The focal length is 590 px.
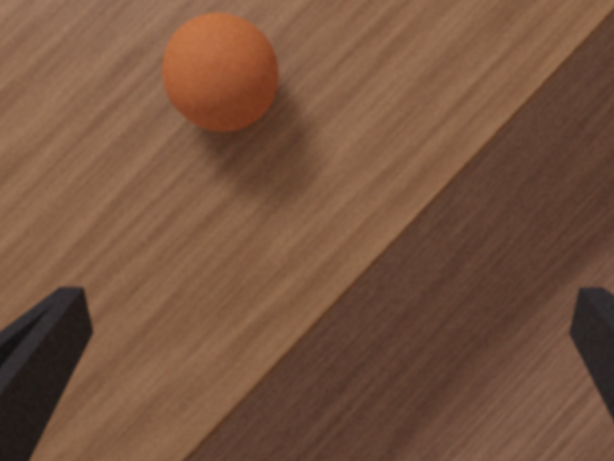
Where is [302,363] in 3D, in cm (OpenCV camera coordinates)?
(-0.6, 16.9, 75.4)

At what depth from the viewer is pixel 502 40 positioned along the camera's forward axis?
0.226 m

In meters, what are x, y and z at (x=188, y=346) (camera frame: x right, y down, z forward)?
(-0.045, 0.044, 0.227)

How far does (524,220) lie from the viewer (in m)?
0.495

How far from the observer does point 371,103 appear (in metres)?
0.225

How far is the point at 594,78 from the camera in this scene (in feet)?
2.184

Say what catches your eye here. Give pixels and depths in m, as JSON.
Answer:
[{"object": "ball", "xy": [220, 71], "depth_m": 0.184}]

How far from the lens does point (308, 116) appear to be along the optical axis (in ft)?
0.737

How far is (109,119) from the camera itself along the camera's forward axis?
8.75 inches

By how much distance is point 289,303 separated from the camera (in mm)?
228

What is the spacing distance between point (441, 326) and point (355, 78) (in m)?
0.290

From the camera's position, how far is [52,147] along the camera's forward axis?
0.728 feet
